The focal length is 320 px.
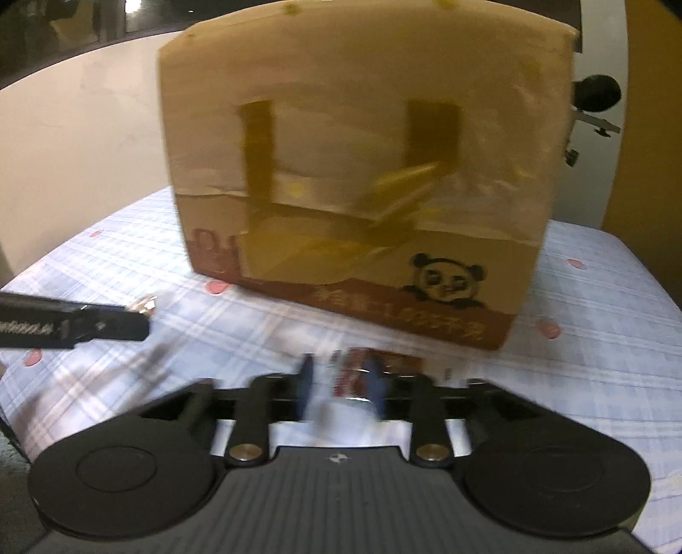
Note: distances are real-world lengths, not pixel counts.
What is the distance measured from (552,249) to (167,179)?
1214 mm

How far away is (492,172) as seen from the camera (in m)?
0.15

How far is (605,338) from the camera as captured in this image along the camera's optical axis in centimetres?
21.1

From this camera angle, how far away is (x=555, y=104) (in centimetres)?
11.6

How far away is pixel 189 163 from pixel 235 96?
0.08 meters

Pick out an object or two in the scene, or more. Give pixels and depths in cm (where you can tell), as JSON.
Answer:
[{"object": "box", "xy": [366, 170], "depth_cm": 17.8}, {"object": "flat dark red-brown snack packet", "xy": [359, 373]}]

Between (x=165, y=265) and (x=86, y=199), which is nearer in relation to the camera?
(x=165, y=265)

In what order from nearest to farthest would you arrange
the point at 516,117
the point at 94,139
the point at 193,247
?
the point at 516,117 → the point at 193,247 → the point at 94,139

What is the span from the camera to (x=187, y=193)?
0.815 feet

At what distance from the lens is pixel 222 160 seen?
0.704ft

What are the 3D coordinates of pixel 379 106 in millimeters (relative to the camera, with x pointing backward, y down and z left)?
(-154, -97, -21)

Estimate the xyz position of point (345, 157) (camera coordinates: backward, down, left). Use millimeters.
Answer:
(-178, -75, -3)

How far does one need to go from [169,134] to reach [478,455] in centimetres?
29.2

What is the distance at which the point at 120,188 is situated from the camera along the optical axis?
0.93 meters

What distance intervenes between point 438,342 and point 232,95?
0.751 feet

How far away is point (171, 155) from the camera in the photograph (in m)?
0.23

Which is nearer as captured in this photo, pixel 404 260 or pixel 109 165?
pixel 404 260

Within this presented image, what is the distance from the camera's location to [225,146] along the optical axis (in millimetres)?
206
